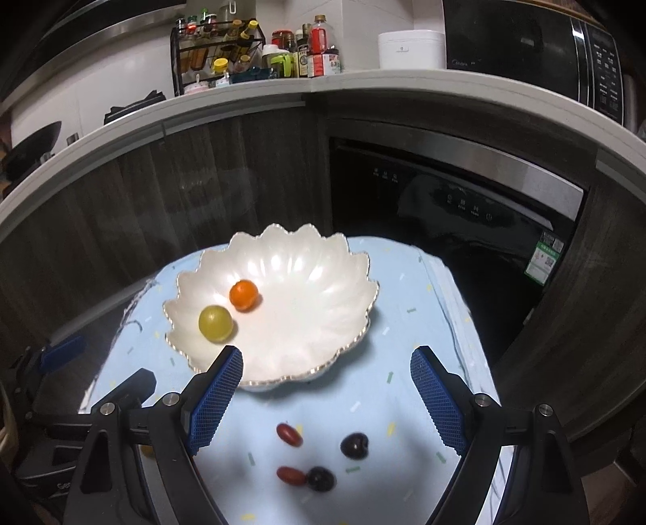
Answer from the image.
(1) How far does the spot at pixel (394, 214) lie from the point of view of this shot?
A. 203.2 centimetres B. 53.8 centimetres C. 395.2 centimetres D. 104.5 centimetres
Solution: B
(2) Tell me the distance from the viewpoint to the spot at pixel (122, 267).
A. 89.2 centimetres B. 45.7 centimetres
Solution: B
(3) Report the depth value at the spot at pixel (512, 230).
A. 47.5 centimetres B. 13.9 centimetres C. 21.0 centimetres D. 31.5 centimetres
Solution: D
